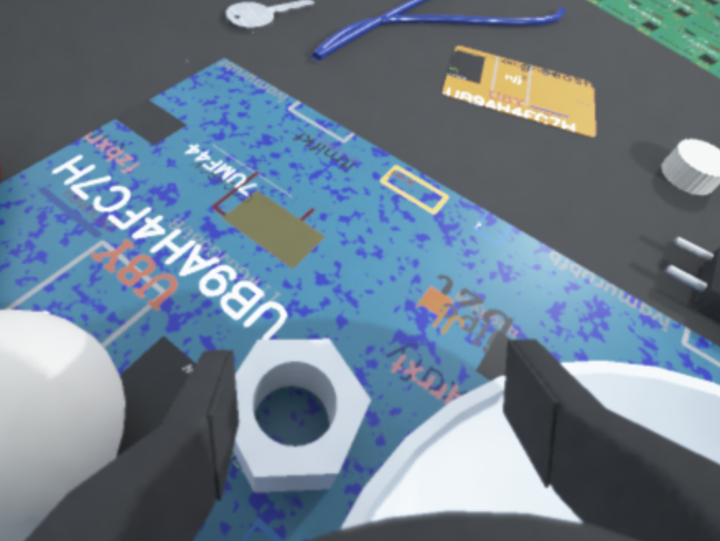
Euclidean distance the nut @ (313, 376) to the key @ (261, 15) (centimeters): 23.1
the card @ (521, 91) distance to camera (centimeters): 28.9
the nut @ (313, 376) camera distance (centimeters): 16.1
